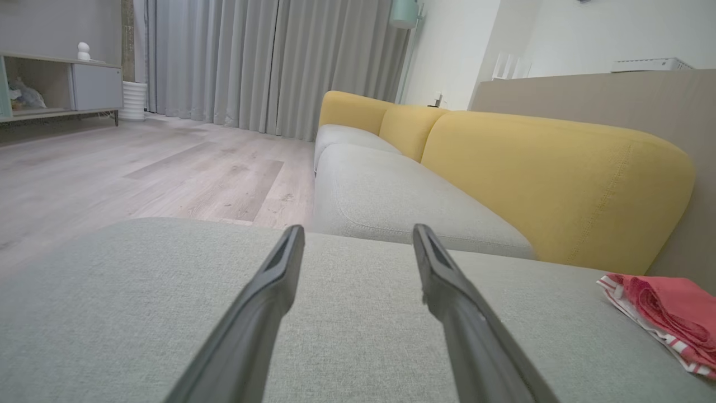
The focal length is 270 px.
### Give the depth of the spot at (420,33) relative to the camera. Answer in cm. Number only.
295

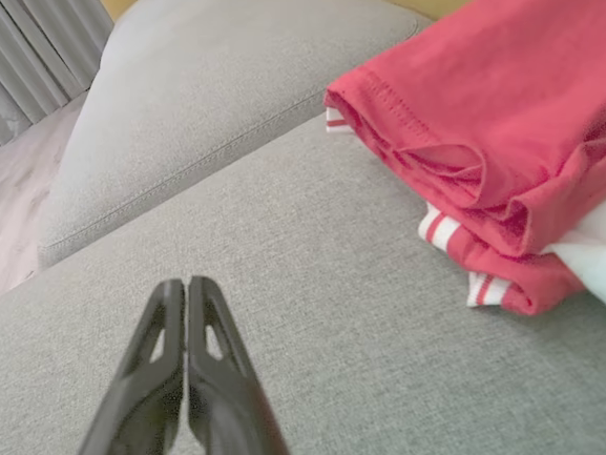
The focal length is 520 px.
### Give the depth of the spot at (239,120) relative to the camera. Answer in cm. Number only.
58

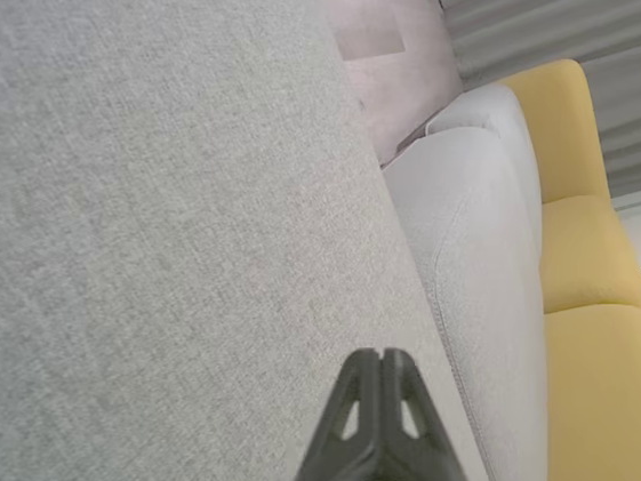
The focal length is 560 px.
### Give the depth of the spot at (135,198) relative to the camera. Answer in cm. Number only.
17

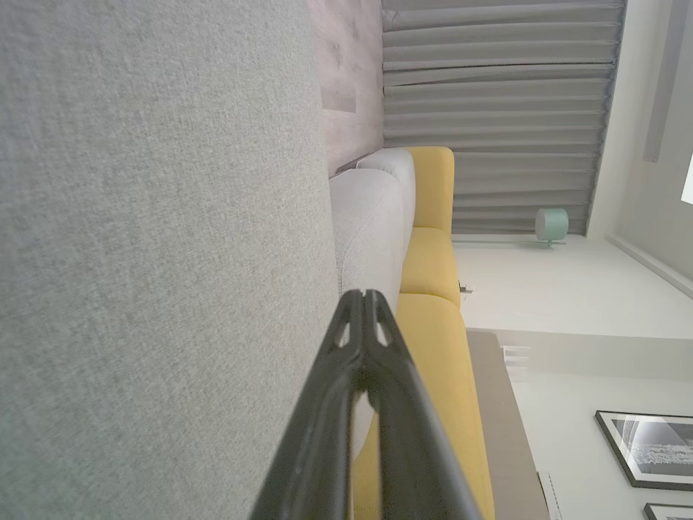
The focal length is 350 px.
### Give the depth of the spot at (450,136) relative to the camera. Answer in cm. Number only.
343

